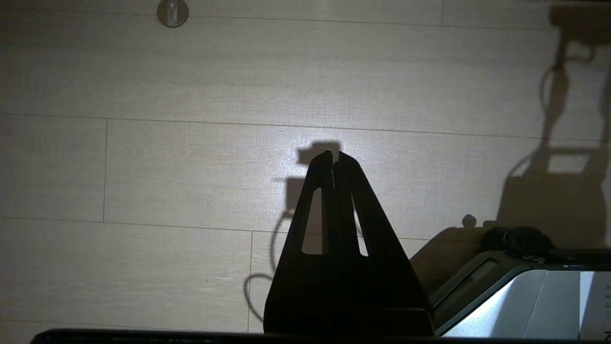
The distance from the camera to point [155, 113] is 58.2 cm.
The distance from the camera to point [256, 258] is 58.0 cm.
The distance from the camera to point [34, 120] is 58.9 cm.
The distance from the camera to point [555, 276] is 32.4 cm.
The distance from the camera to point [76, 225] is 59.3 cm.
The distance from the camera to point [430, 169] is 57.0 cm.
